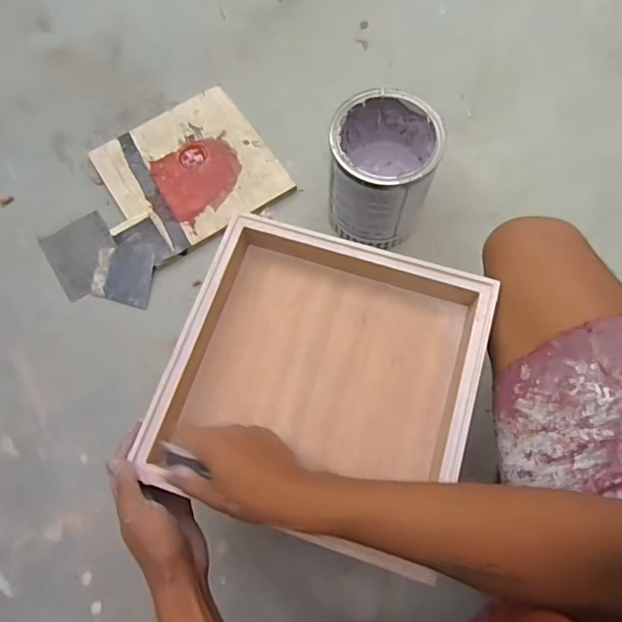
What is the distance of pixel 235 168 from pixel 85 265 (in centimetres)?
31.8

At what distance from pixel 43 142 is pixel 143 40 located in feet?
1.000

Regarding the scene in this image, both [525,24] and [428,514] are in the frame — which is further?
[525,24]

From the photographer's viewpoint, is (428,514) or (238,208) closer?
(428,514)

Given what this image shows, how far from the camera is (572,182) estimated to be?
86.7 cm

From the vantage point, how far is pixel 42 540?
71.9cm

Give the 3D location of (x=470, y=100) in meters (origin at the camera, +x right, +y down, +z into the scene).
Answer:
(0.309, -0.407, 0.942)

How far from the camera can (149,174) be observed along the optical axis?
89.1cm

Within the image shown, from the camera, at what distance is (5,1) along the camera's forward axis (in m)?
1.048

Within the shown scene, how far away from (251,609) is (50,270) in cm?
63.7

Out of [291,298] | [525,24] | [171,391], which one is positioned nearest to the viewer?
[171,391]

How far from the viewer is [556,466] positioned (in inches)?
18.33

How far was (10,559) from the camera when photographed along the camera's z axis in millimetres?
700

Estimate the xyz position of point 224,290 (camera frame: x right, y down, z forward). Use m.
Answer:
(-0.106, -0.025, 0.593)

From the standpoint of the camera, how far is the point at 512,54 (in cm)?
98.5

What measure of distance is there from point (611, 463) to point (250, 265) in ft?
1.413

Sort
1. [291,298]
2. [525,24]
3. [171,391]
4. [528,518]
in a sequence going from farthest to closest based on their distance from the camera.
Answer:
[525,24] → [291,298] → [171,391] → [528,518]

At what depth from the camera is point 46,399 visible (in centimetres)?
76.6

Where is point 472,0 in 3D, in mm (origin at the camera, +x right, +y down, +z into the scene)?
(348, -669, 1050)

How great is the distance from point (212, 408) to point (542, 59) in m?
0.940

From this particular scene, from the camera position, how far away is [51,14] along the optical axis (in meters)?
1.048

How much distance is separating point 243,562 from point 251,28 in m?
1.003
